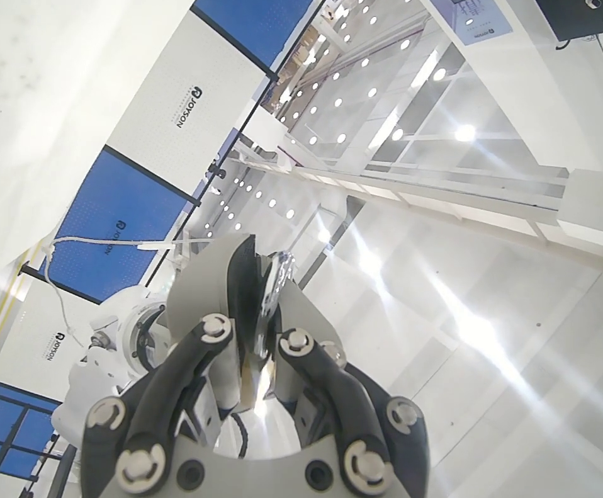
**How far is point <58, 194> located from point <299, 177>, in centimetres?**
692.0 cm

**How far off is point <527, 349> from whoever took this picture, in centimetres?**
Point <527, 349> sits about 386.6 cm away.

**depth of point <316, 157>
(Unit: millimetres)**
Looks like 6766 mm.

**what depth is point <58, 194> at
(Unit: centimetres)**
Estimated at 44.7 cm.

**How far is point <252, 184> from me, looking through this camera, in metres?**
The depth is 7.805 m.

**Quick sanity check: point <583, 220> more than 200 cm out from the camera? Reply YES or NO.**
YES.

